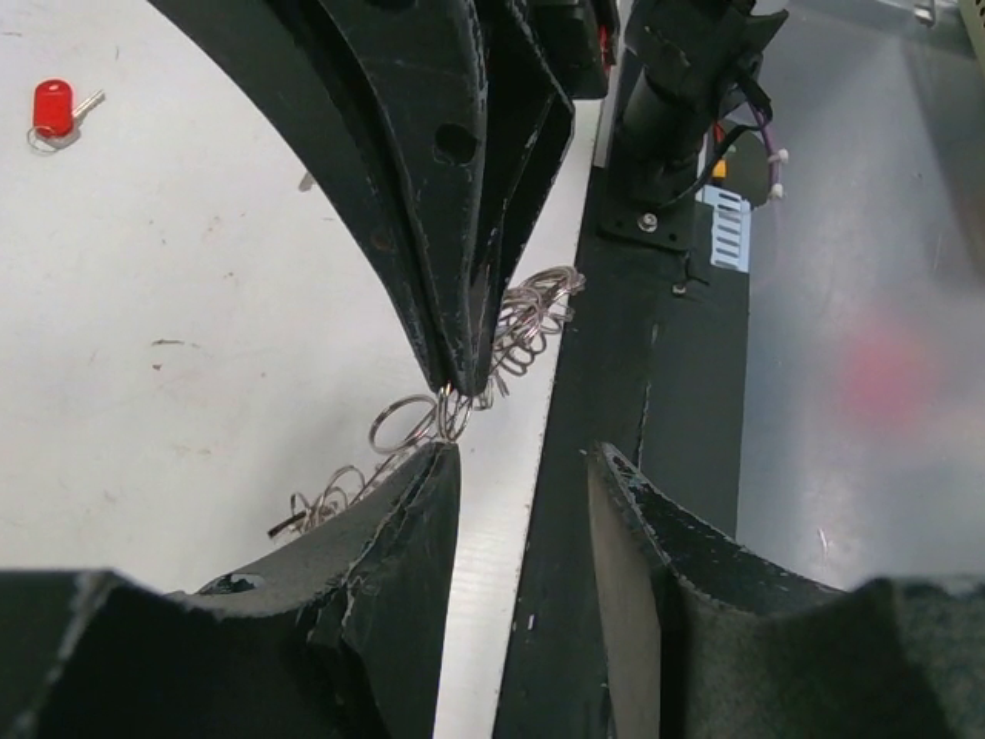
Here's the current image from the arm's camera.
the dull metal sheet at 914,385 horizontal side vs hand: right
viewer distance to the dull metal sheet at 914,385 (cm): 48
